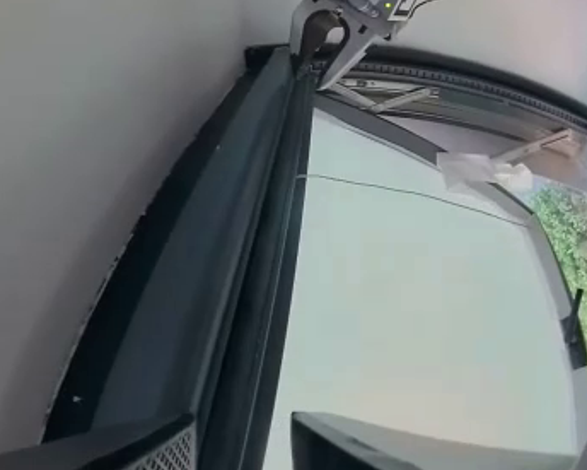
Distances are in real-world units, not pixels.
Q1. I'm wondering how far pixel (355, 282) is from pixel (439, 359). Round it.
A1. 15 centimetres

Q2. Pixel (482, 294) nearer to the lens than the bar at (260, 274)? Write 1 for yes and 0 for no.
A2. 0

